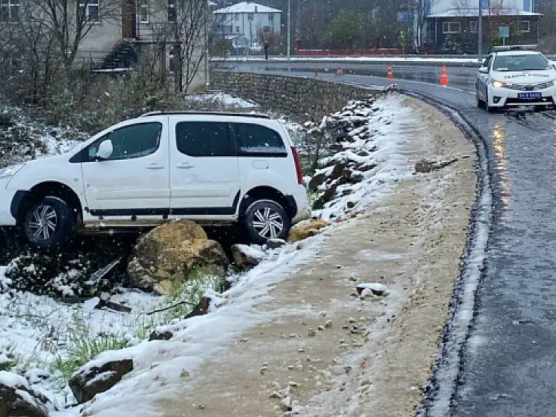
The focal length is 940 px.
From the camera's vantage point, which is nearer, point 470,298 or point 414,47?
point 470,298

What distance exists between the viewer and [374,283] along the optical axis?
7.94m

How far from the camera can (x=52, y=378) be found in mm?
7645

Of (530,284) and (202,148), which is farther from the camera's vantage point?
(202,148)

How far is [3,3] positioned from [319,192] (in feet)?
92.5

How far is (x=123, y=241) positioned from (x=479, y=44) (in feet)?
143

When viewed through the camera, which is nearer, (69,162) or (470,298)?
(470,298)

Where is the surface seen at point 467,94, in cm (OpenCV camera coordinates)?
(585, -352, 2930)

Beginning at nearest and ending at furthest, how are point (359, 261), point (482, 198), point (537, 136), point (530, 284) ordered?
1. point (530, 284)
2. point (359, 261)
3. point (482, 198)
4. point (537, 136)

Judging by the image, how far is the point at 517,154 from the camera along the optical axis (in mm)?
14485

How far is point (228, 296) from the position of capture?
8186 mm

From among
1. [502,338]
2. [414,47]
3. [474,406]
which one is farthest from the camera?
[414,47]

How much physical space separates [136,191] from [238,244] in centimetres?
149

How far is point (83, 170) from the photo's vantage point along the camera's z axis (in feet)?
39.8

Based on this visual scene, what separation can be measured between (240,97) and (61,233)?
37.8 metres

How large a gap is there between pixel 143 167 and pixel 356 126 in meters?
13.3

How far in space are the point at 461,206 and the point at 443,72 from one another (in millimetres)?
25040

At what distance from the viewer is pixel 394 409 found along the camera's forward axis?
16.2ft

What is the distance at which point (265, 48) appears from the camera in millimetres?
72929

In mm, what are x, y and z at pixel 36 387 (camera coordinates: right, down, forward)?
(-1595, 1181, 6209)

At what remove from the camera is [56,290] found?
38.6ft

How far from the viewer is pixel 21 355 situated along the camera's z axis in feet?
28.9

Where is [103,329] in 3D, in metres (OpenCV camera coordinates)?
(-1.84, 1.28, 9.95)
